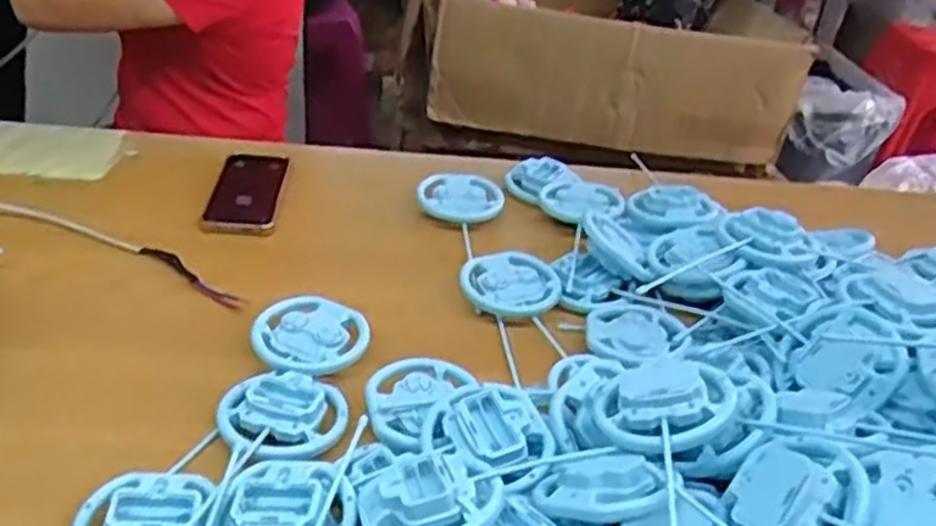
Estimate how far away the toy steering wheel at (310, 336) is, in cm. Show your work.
Edge pixels: (251, 325), (369, 346)
Physical size across the view ~ 11.0 cm
Size in the image = sqrt((369 - 251)**2 + (346 - 325)**2) = 120 px
Focal length ~ 810 px
Distance = focal length * physical size / size in the image = 810 * 11.0 / 120 = 74.2 cm
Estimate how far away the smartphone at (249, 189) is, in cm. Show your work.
Edge pixels: (202, 229), (289, 159)
Physical size across the view ~ 13.5 cm
Size in the image = sqrt((289 - 202)**2 + (229 - 159)**2) = 112 px
Distance = focal length * physical size / size in the image = 810 * 13.5 / 112 = 97.6 cm
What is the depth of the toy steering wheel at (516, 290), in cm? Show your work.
Edge pixels: (459, 285), (562, 285)
Physical size across the view ~ 10.8 cm
Size in the image = 562 - 459 = 103 px
Distance = focal length * physical size / size in the image = 810 * 10.8 / 103 = 84.9 cm
